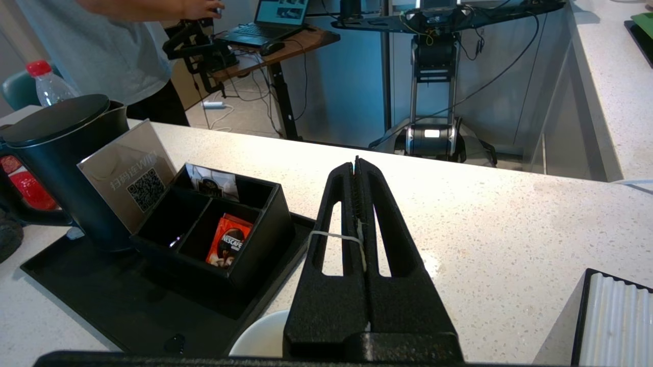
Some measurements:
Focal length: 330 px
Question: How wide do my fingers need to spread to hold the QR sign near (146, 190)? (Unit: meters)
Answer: 0.043 meters

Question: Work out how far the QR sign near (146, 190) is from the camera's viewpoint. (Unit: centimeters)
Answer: 44.3 centimeters

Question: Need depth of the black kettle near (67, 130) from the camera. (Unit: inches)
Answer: 14.6 inches

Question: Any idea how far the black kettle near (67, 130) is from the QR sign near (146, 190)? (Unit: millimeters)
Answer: 112 millimeters

